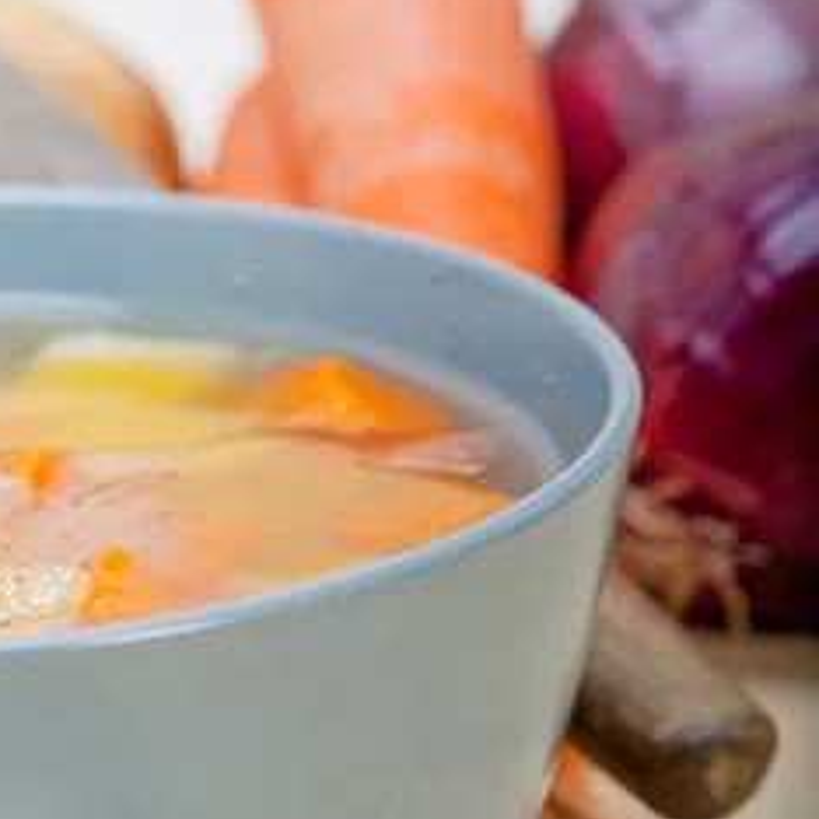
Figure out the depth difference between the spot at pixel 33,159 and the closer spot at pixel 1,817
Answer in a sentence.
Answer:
Taking the spot at pixel 1,817 as the reference, the spot at pixel 33,159 is farther away by 19.5cm.
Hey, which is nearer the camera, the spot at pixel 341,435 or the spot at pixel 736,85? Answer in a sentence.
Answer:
The nearer to the camera, of the spot at pixel 341,435 and the spot at pixel 736,85, is the spot at pixel 341,435.
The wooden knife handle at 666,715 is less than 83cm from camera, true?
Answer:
Yes.
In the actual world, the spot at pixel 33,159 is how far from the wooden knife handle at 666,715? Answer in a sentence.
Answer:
The distance from the spot at pixel 33,159 to the wooden knife handle at 666,715 is 14.7cm.
